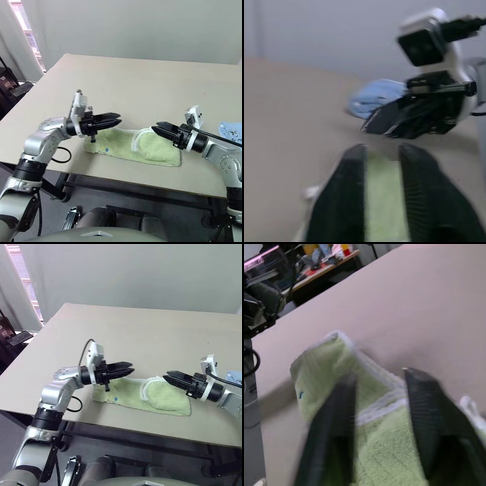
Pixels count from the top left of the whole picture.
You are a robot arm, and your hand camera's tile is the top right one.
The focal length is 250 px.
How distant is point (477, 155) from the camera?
1.287ft

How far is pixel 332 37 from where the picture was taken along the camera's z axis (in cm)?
83.6

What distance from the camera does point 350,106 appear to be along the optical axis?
1.682 feet

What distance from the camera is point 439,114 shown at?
28.4 centimetres

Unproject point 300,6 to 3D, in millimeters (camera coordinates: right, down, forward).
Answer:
(-216, -384, 824)

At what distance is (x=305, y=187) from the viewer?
0.277 meters

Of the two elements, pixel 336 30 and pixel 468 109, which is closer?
pixel 468 109

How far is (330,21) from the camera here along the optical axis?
828mm

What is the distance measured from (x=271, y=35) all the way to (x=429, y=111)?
773mm

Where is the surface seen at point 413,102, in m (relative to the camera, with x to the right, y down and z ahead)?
(0.056, -0.021, 0.287)

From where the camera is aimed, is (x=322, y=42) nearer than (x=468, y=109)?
No

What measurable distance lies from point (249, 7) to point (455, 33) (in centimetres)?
83.5

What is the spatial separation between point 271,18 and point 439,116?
0.784 meters

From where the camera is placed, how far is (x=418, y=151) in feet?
0.294

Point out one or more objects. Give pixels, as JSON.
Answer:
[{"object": "towel", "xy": [383, 200]}]

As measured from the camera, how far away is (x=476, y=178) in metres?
0.331
